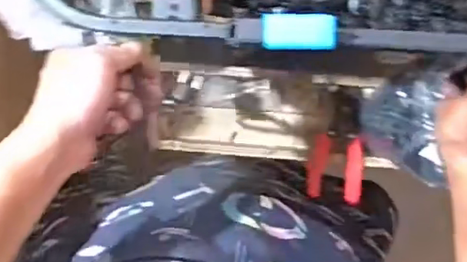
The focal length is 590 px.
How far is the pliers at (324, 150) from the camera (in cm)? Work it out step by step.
Edge pixels: (356, 95), (346, 204)
True size parallel to the image plane ≈ 15.0 cm
Size in the image = √((356 - 346)² + (204 - 95)²) = 109 px
Depth = focal length × true size / size in the image = 590 × 15.0 / 109 = 81.2 cm
